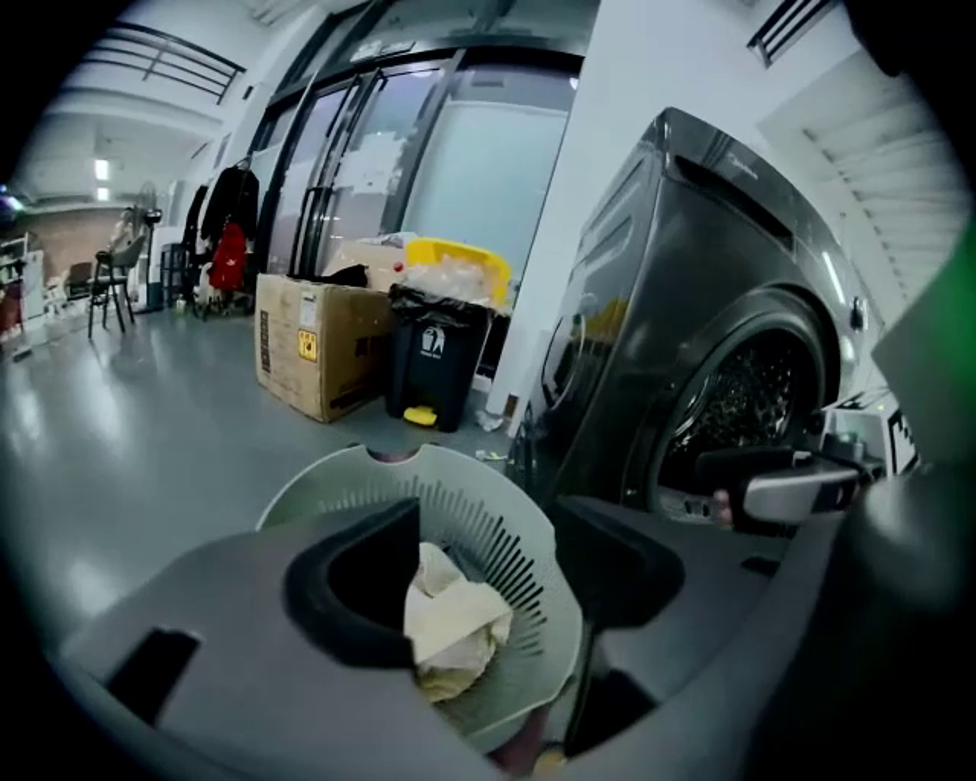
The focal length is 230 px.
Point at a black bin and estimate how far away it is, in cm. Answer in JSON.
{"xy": [436, 360], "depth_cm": 82.6}
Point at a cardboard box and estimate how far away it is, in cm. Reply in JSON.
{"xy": [314, 343], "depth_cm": 62.2}
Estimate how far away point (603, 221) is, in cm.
35.2
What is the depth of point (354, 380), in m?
0.83
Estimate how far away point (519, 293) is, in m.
1.01
